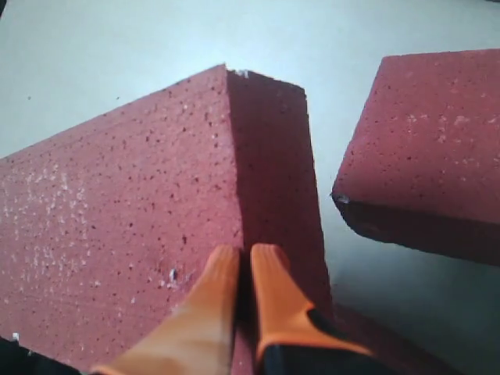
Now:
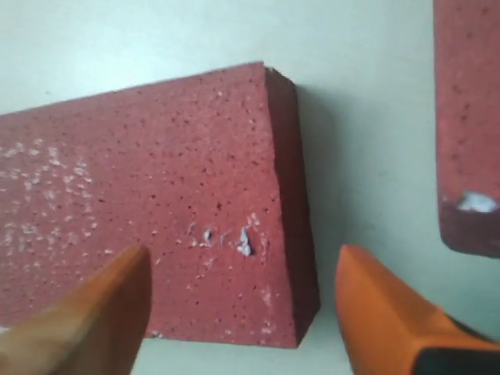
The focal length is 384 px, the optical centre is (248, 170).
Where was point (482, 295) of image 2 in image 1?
[397, 282]
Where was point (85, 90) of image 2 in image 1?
hidden
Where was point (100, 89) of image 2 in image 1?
hidden
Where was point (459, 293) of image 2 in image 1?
[384, 279]
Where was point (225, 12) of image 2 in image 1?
hidden
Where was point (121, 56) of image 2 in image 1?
hidden
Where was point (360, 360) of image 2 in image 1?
on the gripper
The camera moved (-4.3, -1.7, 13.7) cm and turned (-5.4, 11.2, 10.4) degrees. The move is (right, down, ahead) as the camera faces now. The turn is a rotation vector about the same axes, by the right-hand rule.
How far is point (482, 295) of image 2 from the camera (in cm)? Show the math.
In image 1: (397, 282)
Lens distortion: small
Without the rotation = (397, 282) rotated by (5.4, -11.2, -10.4) degrees = (327, 219)
Disparity in x = 327 - 482 = -155 px
Pixels from centre = 327 - 248 = 79 px
Depth = (focal length * move right - pixels from centre * move ahead) / disparity = (384 * (-4.3) - 79 * 13.7) / (-155) = (-1651.2 - 1082.3) / (-155) = -2733.5 / (-155) = 17.6 cm
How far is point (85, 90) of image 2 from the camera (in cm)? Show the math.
In image 1: hidden, so can't triangulate
Depth by eye ≈ 25.1 cm
